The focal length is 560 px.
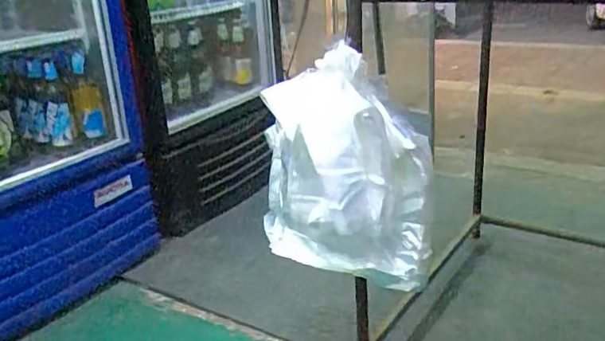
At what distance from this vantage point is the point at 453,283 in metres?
1.422

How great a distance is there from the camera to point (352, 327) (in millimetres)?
1282

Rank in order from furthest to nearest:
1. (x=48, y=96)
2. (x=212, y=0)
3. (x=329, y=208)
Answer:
1. (x=212, y=0)
2. (x=48, y=96)
3. (x=329, y=208)

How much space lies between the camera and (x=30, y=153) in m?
1.343

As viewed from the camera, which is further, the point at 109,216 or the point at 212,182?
the point at 212,182

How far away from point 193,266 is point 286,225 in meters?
0.782

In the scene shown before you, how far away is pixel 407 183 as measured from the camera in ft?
2.601

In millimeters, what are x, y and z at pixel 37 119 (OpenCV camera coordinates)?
(-615, -119, 1307)

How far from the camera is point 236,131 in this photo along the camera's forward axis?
1.541 meters

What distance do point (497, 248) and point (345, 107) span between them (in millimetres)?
942

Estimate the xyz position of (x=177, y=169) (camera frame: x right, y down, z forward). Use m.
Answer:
(-0.378, -0.004, 1.708)

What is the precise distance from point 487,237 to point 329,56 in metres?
0.870

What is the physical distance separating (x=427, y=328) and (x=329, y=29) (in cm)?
168.0

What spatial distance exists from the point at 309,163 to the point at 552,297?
2.777 ft

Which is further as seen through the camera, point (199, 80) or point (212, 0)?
point (199, 80)

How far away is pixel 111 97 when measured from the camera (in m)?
1.423

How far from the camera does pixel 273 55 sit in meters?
2.092

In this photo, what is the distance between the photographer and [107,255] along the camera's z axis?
1397mm

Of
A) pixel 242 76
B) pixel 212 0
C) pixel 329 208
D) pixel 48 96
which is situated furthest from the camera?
pixel 242 76

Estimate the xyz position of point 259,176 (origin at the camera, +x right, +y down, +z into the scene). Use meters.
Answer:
(-0.121, 0.017, 1.595)

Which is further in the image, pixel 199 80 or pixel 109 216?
pixel 199 80

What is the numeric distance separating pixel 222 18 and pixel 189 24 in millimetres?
104

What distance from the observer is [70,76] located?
1.388 metres
